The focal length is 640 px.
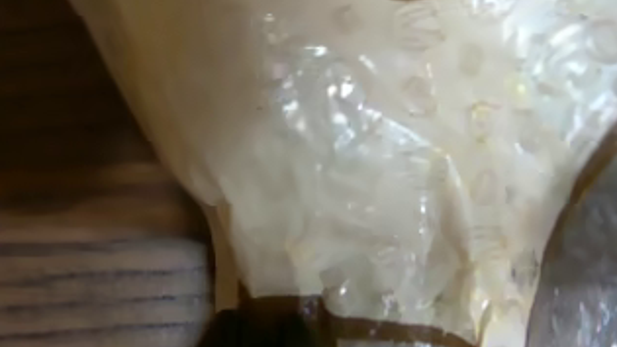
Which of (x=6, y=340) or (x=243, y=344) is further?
(x=6, y=340)

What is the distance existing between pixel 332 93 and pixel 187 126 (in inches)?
0.86

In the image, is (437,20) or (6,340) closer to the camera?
(437,20)

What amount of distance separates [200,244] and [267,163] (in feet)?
0.083

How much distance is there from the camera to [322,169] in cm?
9.5

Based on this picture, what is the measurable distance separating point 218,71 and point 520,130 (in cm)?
4.5

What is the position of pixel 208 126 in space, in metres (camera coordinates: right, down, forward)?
(-0.015, -0.007, 0.092)

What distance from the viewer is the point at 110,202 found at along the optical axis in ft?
0.343

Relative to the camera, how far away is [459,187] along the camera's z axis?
0.098 metres

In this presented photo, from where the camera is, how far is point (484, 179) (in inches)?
3.84

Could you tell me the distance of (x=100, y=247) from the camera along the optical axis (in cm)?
10.7

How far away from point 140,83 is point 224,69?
0.048 feet

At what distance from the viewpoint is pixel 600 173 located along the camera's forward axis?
101 millimetres

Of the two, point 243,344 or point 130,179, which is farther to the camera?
point 130,179

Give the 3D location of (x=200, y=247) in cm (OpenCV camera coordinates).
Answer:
(-1.9, 1.3, 11.1)

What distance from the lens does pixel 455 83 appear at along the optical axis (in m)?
0.093

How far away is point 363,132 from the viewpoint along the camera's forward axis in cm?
9.3

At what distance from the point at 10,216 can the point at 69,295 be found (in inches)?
0.69

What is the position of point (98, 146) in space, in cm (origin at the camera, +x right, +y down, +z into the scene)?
(-3.4, -0.4, 10.1)

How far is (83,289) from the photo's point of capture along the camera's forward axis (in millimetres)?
110

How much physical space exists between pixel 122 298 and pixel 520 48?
7.7 cm
